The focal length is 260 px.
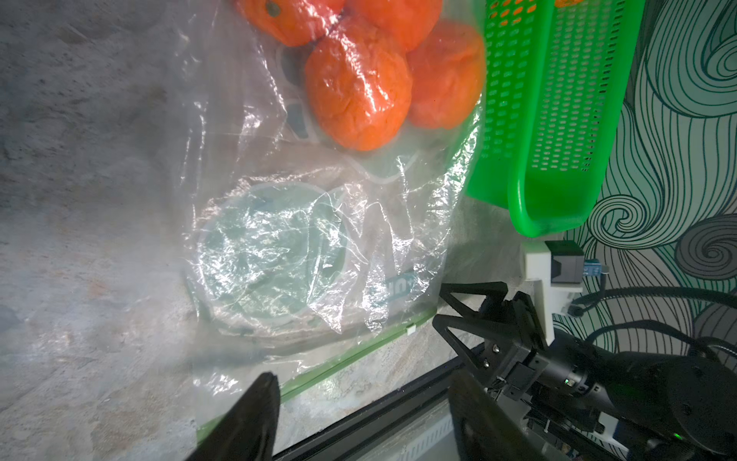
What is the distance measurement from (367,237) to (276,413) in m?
0.166

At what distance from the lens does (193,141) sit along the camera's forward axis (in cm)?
15.0

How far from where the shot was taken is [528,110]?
195mm

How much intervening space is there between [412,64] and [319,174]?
9.9cm

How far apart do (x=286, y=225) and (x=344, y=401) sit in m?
0.188

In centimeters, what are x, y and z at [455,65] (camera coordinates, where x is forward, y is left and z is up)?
(18.8, -6.6, 11.5)

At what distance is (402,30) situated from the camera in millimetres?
161

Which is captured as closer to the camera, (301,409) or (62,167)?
(62,167)

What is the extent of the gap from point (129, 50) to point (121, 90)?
0.019 meters

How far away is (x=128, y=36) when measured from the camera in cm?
12.7

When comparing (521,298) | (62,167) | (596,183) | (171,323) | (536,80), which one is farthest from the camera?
(596,183)

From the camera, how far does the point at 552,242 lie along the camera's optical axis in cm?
25.0

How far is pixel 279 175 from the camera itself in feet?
0.603

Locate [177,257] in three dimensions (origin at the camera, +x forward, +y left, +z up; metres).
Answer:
(0.157, 0.114, -0.012)

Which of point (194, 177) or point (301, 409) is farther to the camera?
point (301, 409)

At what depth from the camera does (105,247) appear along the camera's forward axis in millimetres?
137

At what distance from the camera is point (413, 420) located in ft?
1.153
